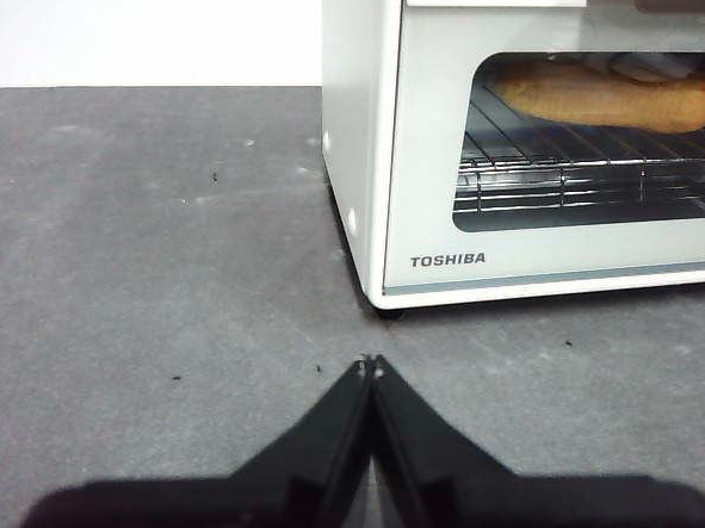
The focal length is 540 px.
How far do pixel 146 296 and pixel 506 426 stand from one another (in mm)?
216

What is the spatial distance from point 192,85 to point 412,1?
1.704 feet

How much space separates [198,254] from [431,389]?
0.602 feet

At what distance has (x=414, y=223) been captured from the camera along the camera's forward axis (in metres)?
0.261

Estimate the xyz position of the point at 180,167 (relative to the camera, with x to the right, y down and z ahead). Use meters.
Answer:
(-0.147, -0.083, 0.472)

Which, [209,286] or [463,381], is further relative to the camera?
[209,286]

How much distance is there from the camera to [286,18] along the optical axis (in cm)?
63.7

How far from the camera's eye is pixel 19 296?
0.323m

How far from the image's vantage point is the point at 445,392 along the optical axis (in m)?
0.270

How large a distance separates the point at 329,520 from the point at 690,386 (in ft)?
0.885

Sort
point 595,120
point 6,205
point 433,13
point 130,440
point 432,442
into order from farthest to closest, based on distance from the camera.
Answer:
point 6,205
point 595,120
point 130,440
point 433,13
point 432,442

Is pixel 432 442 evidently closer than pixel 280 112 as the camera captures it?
Yes

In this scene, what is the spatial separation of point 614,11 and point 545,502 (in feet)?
0.732

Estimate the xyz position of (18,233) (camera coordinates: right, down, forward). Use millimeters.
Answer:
(-227, -21, 379)

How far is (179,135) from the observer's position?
1.742 ft

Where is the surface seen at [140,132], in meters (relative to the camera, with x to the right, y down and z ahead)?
(-0.205, -0.127, 0.533)

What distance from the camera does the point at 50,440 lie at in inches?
9.53

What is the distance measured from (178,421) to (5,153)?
0.363m

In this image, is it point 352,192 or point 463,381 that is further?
point 352,192

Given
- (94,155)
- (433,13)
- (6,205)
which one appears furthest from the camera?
(94,155)

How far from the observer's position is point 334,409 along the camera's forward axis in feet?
0.327

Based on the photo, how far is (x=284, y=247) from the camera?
0.375 meters

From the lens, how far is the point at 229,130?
54.7 centimetres
